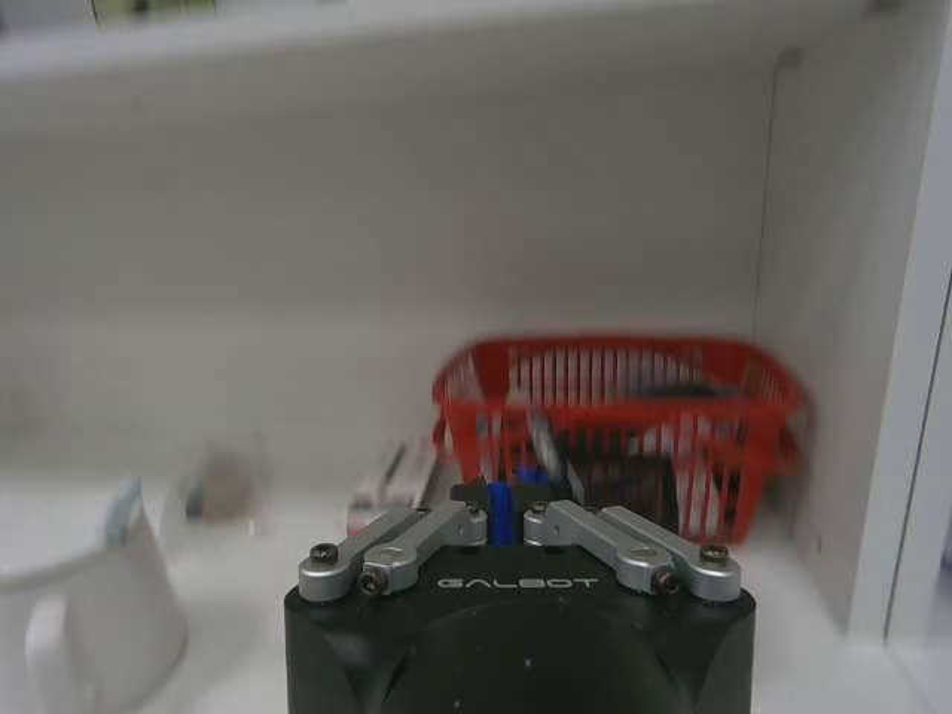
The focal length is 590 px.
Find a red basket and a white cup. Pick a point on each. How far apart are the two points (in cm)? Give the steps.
Red basket: pixel (603, 387), depth: about 51.7 cm
White cup: pixel (91, 621), depth: about 27.4 cm
Offset in the image plane: about 31.4 cm
Depth offset = 51.7 - 27.4 = 24.3 cm
Straight-line distance = sqrt(offset in the image plane^2 + depth offset^2) = sqrt(31.4^2 + 24.3^2) = 39.7 cm
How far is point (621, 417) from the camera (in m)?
0.349
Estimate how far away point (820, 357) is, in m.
0.351
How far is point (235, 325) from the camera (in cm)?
58.6
